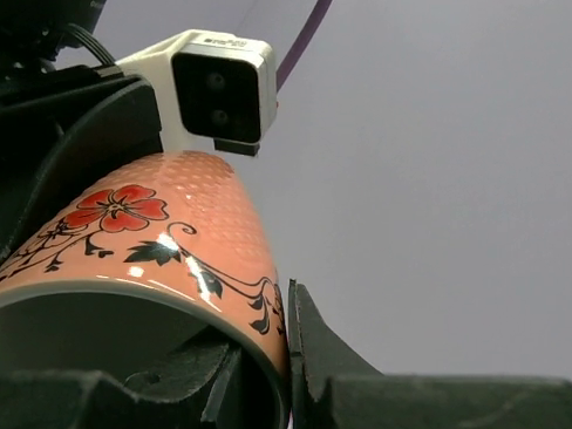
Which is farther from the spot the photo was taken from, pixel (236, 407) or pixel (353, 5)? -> pixel (353, 5)
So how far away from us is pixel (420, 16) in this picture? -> 27.4 inches
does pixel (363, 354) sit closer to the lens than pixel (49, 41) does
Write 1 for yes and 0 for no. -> 0
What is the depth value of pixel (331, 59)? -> 30.5 inches
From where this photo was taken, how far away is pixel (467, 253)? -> 24.6 inches
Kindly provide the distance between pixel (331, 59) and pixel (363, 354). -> 18.9 inches
